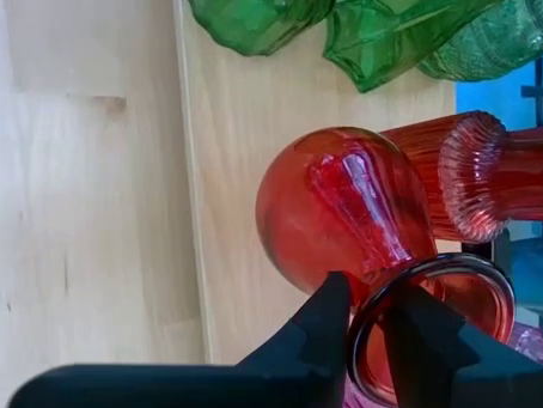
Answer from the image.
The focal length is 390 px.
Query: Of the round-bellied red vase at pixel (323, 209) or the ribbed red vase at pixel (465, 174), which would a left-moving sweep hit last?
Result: the round-bellied red vase
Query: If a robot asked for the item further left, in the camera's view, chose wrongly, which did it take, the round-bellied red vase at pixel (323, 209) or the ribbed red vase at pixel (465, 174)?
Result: the ribbed red vase
